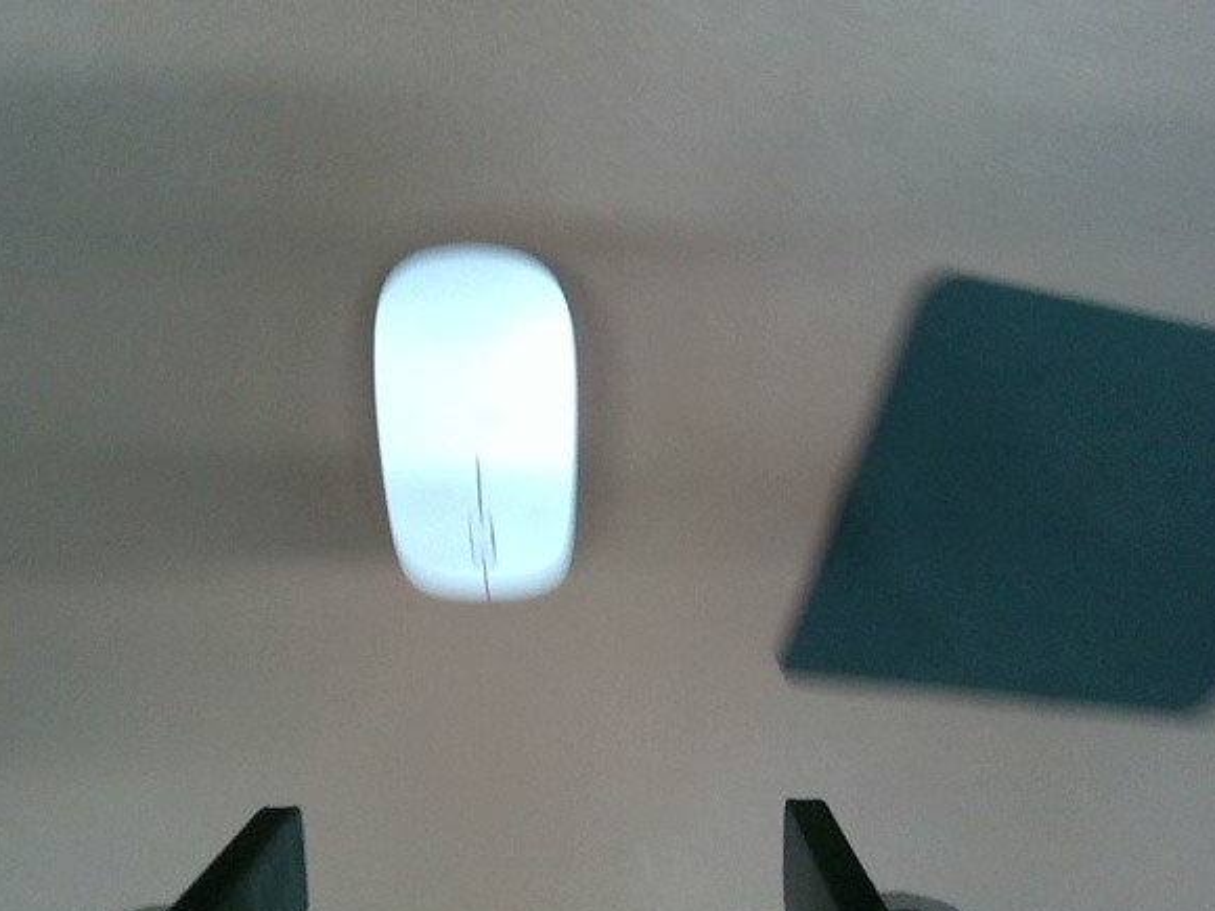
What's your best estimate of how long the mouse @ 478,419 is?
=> 0.118 m
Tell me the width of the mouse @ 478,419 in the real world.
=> 0.061 m
